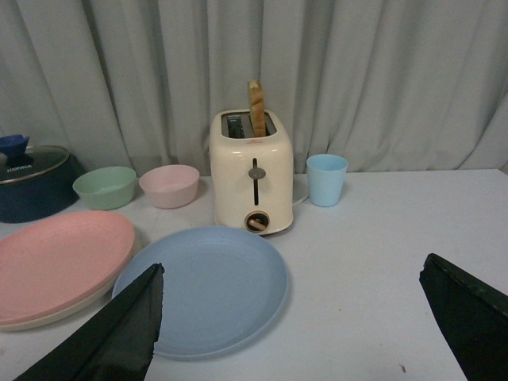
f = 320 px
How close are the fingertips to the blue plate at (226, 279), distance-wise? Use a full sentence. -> The distance from the fingertips to the blue plate at (226, 279) is 36.6cm.
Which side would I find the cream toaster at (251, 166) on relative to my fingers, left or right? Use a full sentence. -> Measured against the claw, the cream toaster at (251, 166) lies left.
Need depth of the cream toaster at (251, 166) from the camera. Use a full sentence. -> From the lens, the cream toaster at (251, 166) is about 46.2cm away.
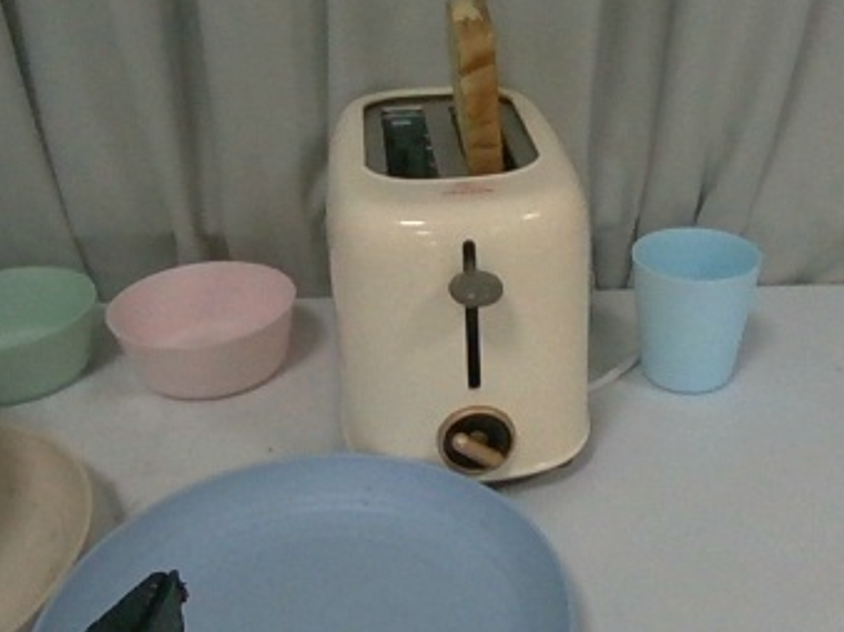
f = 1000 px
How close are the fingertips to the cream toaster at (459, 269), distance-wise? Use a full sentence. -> The distance from the fingertips to the cream toaster at (459, 269) is 36.7cm.
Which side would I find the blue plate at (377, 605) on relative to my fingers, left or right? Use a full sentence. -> Measured against the claw, the blue plate at (377, 605) lies left.
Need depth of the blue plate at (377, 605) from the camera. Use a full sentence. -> From the lens, the blue plate at (377, 605) is about 45.8cm away.
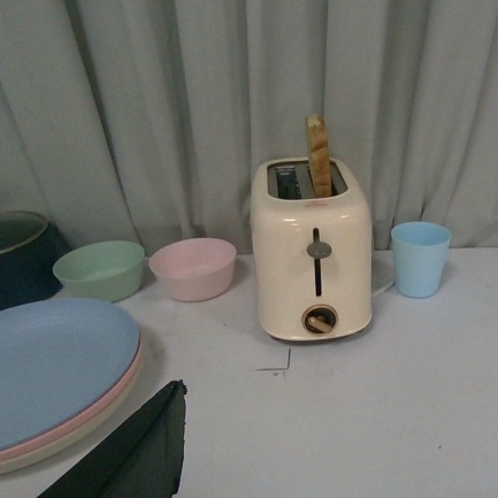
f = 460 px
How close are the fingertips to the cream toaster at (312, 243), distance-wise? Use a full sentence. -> The distance from the fingertips to the cream toaster at (312, 243) is 35.3cm.
